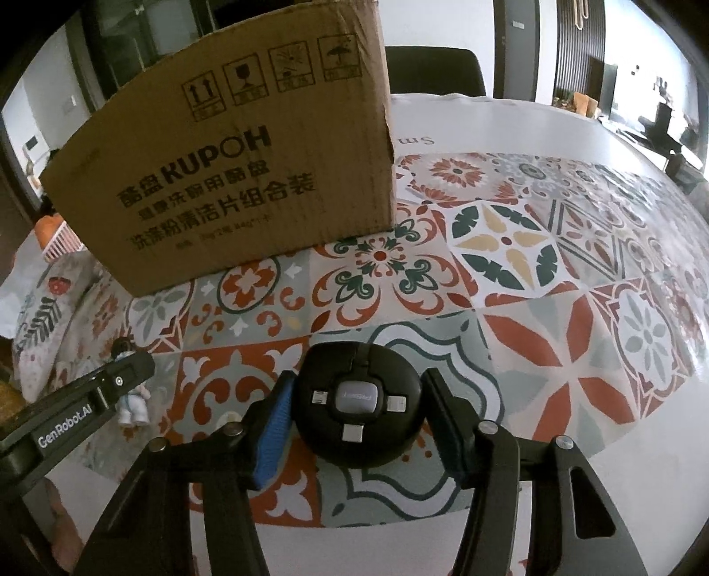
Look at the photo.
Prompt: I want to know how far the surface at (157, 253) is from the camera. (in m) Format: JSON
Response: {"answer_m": 0.152}

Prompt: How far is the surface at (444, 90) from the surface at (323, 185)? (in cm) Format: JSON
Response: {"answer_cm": 63.8}

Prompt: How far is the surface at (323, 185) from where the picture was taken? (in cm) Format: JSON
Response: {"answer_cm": 14.3}

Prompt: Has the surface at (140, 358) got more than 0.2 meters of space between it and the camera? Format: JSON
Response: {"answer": false}

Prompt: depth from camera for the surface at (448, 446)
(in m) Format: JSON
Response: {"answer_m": 0.075}

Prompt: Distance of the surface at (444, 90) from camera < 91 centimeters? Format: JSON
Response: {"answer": true}

